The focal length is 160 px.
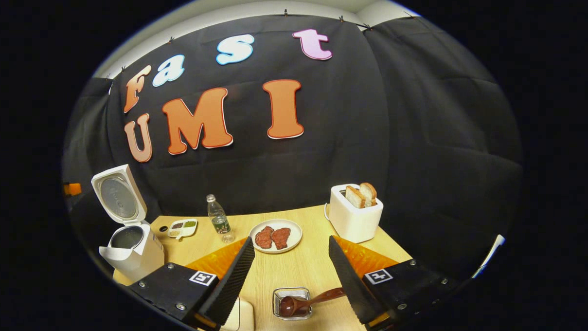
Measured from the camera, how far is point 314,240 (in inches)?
19.15

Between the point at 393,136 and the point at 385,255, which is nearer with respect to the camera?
the point at 385,255

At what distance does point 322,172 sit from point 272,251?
17.63 inches

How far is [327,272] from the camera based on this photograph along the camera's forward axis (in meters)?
0.33

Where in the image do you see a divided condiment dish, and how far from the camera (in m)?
(182, 228), 0.535 m

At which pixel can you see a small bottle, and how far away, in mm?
(218, 220), 459 mm

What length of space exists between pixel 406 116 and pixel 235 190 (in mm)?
893

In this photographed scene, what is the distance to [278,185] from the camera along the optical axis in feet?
2.32

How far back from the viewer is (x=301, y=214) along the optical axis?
67.1cm

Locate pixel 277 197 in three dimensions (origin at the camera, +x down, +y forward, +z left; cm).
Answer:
(17.1, 72.4, 7.8)

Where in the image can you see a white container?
[242, 315]

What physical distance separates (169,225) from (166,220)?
0.222ft

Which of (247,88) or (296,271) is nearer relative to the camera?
(296,271)

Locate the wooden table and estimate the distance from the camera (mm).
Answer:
[313,273], 332 mm

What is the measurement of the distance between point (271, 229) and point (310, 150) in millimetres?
408

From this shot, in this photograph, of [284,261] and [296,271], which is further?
[284,261]

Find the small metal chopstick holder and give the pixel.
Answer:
(293,292)

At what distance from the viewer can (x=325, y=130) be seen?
662mm

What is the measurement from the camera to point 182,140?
590 mm

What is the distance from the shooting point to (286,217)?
0.66 m

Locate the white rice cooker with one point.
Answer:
[132,254]

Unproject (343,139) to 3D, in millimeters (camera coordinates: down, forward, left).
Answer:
(-133, 683, -227)

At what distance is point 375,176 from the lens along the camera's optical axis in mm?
754
